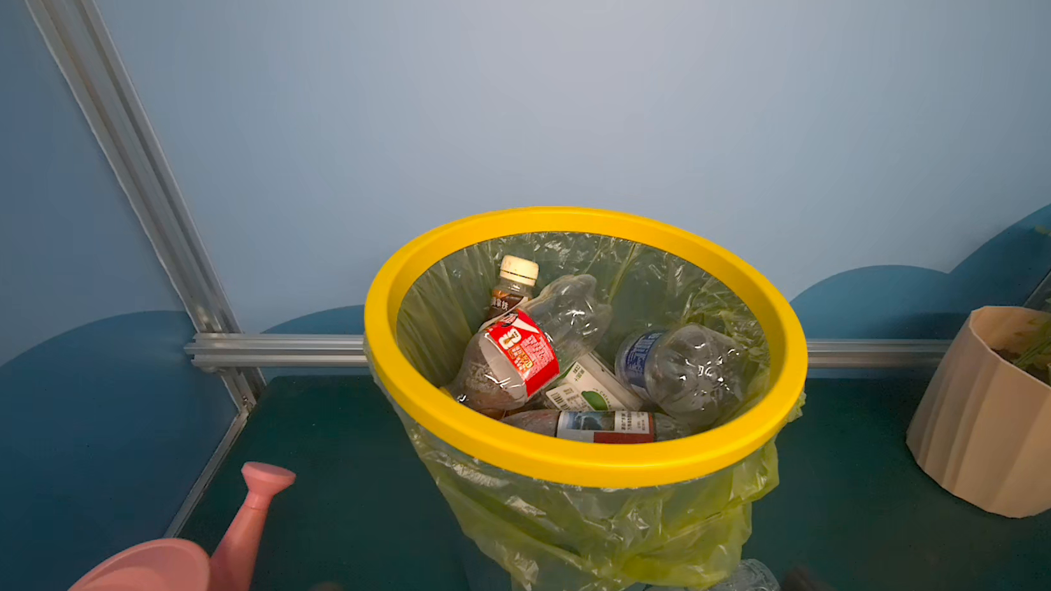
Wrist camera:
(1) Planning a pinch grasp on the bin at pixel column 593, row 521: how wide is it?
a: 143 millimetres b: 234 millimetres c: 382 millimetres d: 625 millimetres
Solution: b
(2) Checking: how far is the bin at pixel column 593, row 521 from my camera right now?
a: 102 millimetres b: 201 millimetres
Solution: b
